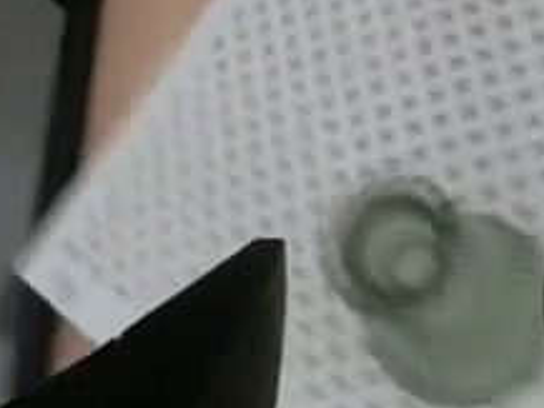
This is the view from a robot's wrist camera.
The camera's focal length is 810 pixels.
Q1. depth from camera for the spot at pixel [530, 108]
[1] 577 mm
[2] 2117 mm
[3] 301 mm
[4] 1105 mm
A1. 3

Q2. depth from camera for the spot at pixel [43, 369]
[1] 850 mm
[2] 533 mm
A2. 2

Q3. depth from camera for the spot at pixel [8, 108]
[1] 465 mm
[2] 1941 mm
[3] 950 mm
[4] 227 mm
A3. 2

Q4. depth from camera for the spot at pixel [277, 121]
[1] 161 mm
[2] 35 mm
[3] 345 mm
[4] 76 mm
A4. 3

